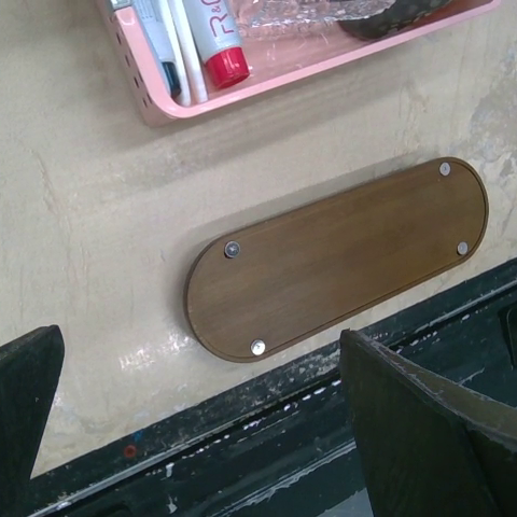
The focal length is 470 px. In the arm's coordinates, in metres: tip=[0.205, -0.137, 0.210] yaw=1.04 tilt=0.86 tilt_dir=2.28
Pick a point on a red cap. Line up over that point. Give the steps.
Red cap: pixel (227, 65)
Where the gripper would land: (111, 282)
Error right in the image ≈ 0.076 m
Error up in the image ≈ 0.153 m
Image right, in the arm's axes = (cos(yaw), sin(yaw)) = (cos(1.04), sin(1.04)) = (0.506, 0.862)
Image up, in the arm's axes = (-sin(yaw), cos(yaw)) = (-0.862, 0.506)
Move = error right × image right + error up × image up = 0.076 × (0.506, 0.862) + 0.153 × (-0.862, 0.506) = (-0.093, 0.143) m
New position = tip + move = (0.205, -0.137) + (-0.093, 0.143) = (0.112, 0.006) m
Distance to move = √((-0.093)² + 0.143²) = 0.171 m
Lined up already (within 0.02 m)? 0.171 ≥ 0.02, so no
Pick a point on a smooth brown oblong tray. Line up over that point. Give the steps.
Smooth brown oblong tray: pixel (348, 250)
Where the gripper would land: (111, 282)
Error right in the image ≈ 0.189 m
Error up in the image ≈ 0.024 m
Image right, in the arm's axes = (cos(yaw), sin(yaw)) = (cos(1.04), sin(1.04)) = (0.506, 0.862)
Image up, in the arm's axes = (-sin(yaw), cos(yaw)) = (-0.862, 0.506)
Move = error right × image right + error up × image up = 0.189 × (0.506, 0.862) + 0.024 × (-0.862, 0.506) = (0.075, 0.175) m
New position = tip + move = (0.205, -0.137) + (0.075, 0.175) = (0.280, 0.038) m
Distance to move = √(0.075² + 0.175²) = 0.190 m
Lined up already (within 0.02 m)? 0.190 ≥ 0.02, so no
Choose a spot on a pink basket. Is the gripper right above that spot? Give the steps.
Pink basket: pixel (265, 67)
Where the gripper would land: (111, 282)
Error right in the image ≈ 0.121 m
Error up in the image ≈ 0.169 m
Image right, in the arm's axes = (cos(yaw), sin(yaw)) = (cos(1.04), sin(1.04)) = (0.506, 0.862)
Image up, in the arm's axes = (-sin(yaw), cos(yaw)) = (-0.862, 0.506)
Move = error right × image right + error up × image up = 0.121 × (0.506, 0.862) + 0.169 × (-0.862, 0.506) = (-0.084, 0.190) m
New position = tip + move = (0.205, -0.137) + (-0.084, 0.190) = (0.121, 0.053) m
Distance to move = √((-0.084)² + 0.190²) = 0.208 m
Lined up (within 0.02 m)? 0.208 ≥ 0.02, so no
